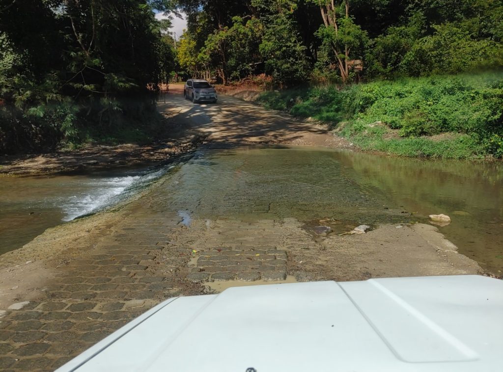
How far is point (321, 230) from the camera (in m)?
6.730
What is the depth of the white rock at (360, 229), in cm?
673.0
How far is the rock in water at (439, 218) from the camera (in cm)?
730.5
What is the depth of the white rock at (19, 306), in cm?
437.5
